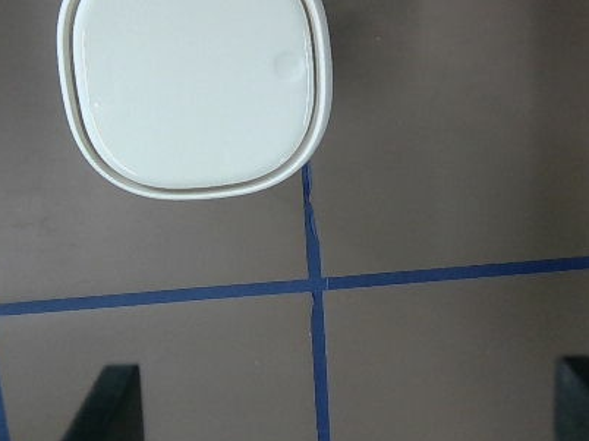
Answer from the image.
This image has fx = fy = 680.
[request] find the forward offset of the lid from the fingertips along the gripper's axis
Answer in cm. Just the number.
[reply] 17.4
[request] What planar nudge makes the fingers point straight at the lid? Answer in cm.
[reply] 5.9 left; 7.3 up
